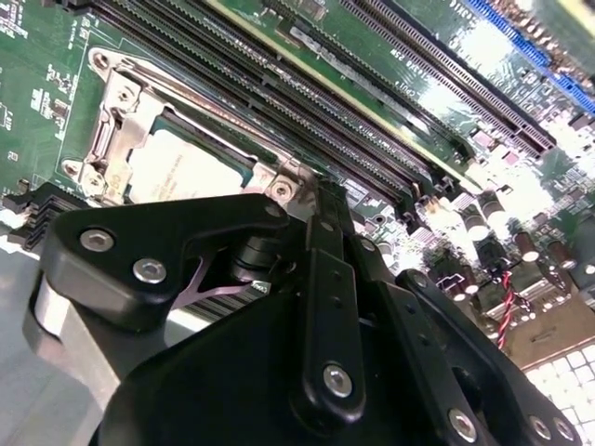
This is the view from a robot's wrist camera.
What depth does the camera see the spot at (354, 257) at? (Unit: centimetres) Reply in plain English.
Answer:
The depth of the spot at (354, 257) is 11.9 cm.
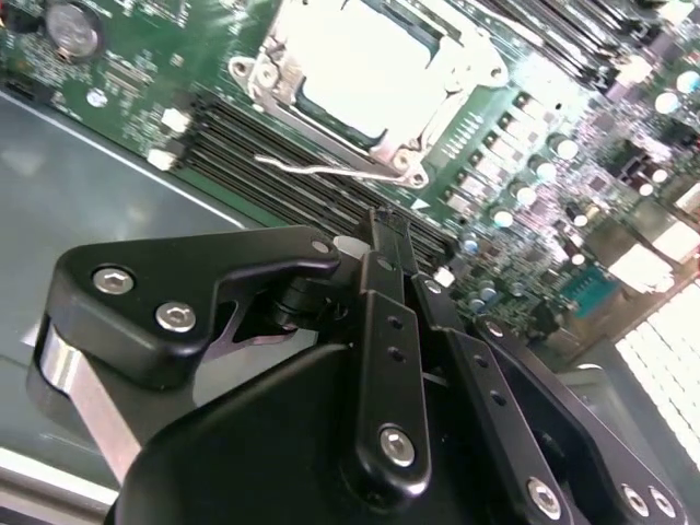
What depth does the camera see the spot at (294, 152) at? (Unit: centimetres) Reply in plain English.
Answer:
The depth of the spot at (294, 152) is 20.3 cm.
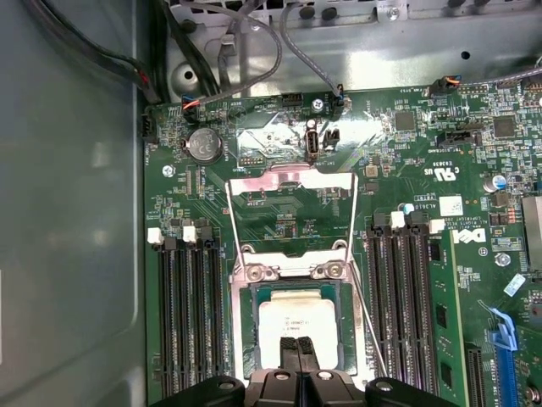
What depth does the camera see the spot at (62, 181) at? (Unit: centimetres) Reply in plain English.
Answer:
The depth of the spot at (62, 181) is 13.7 cm.
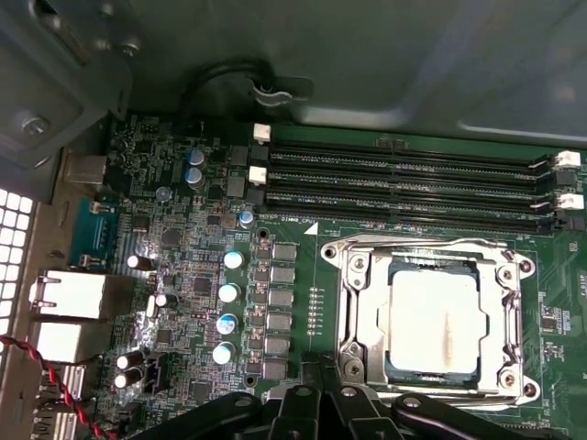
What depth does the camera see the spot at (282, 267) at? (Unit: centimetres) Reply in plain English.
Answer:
The depth of the spot at (282, 267) is 16.5 cm.
